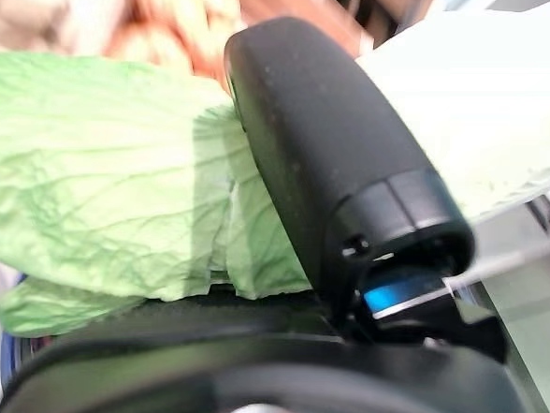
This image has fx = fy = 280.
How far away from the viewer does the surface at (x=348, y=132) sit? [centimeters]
That's 6.0 cm.
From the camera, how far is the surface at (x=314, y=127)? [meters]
Estimated at 0.062 m.
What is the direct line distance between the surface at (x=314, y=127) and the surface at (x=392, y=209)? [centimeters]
Straight line: 2.4 cm.
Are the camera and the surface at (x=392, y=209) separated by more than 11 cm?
No.
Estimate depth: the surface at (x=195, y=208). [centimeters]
Around 8.7 cm.
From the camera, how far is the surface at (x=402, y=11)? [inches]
The surface at (x=402, y=11) sits about 20.6 in away.
